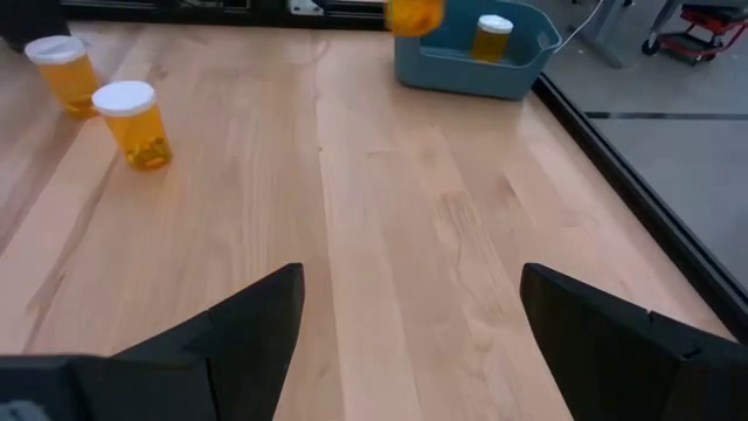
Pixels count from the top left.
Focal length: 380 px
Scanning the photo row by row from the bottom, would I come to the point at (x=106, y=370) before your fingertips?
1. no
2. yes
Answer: 2
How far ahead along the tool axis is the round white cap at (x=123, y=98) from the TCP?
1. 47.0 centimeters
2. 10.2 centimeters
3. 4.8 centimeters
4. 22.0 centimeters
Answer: 4
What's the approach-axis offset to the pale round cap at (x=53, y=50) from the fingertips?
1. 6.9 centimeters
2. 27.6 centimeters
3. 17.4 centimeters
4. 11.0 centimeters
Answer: 2
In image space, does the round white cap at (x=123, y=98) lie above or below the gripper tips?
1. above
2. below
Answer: 1
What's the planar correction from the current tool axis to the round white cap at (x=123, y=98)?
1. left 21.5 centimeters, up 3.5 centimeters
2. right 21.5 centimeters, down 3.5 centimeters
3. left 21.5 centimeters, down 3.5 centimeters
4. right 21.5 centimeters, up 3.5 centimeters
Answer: 1
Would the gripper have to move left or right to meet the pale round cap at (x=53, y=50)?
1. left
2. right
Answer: 1
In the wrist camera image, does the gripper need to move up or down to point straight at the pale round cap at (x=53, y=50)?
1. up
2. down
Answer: 1
